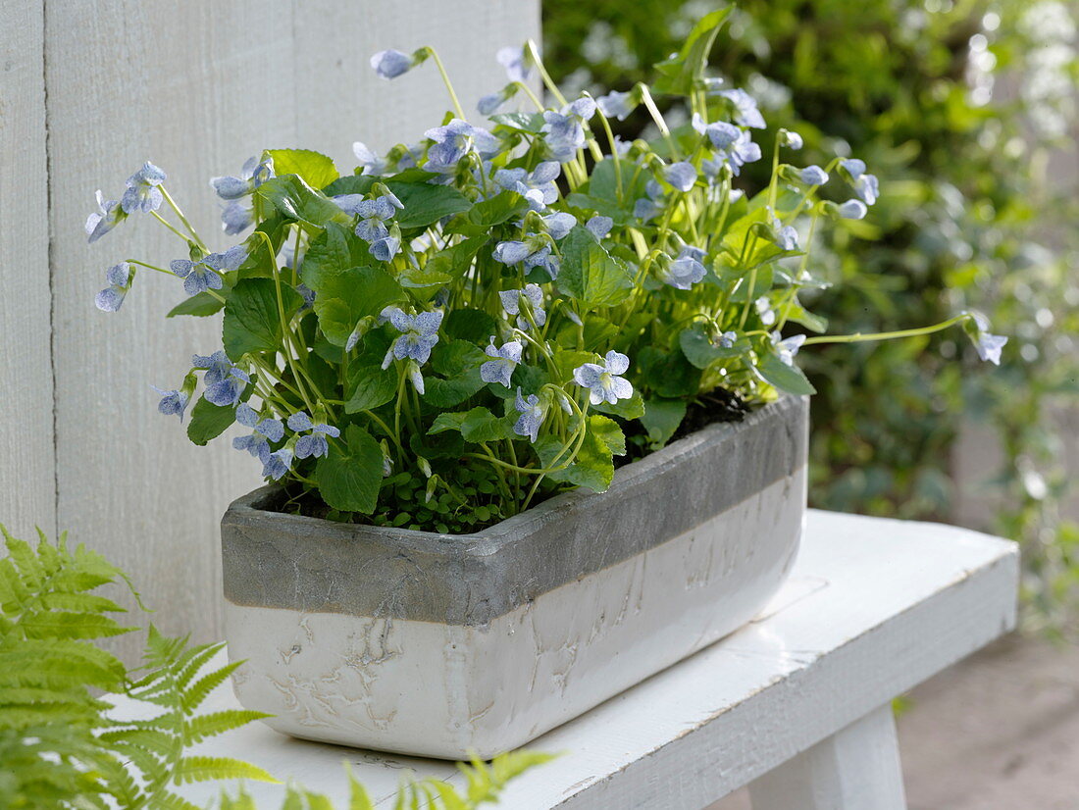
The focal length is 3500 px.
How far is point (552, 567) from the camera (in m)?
1.627
